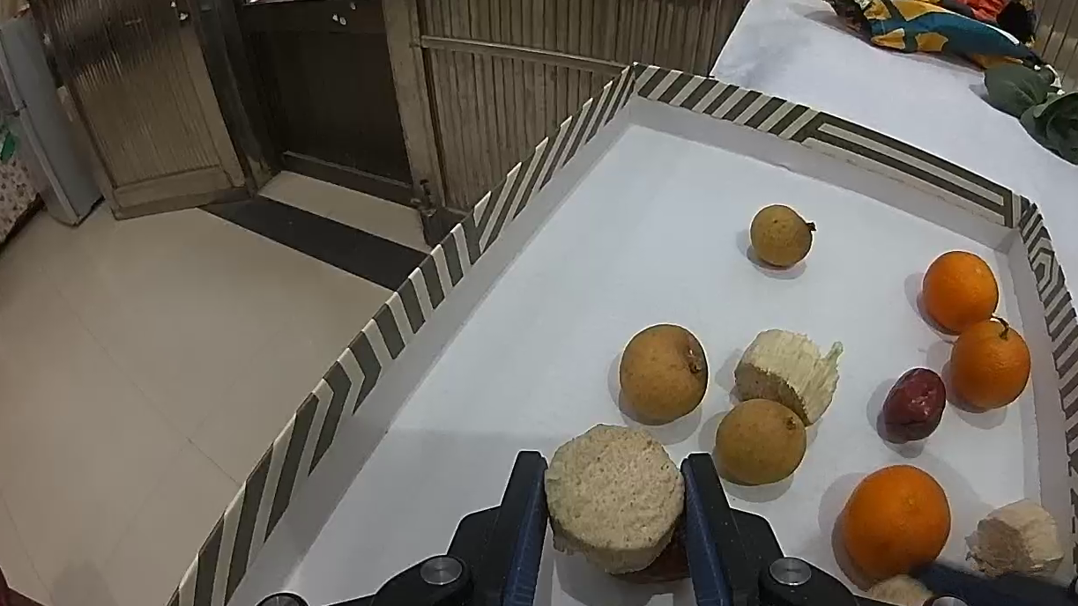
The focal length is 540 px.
Operator: narrower than 4.9cm, the brown round fruit @ (664, 361)?
Robot: Yep
Operator: Give the depth of the brown round fruit @ (664, 361) relative to the camera. (Unit: cm)
Robot: Roughly 14.7cm
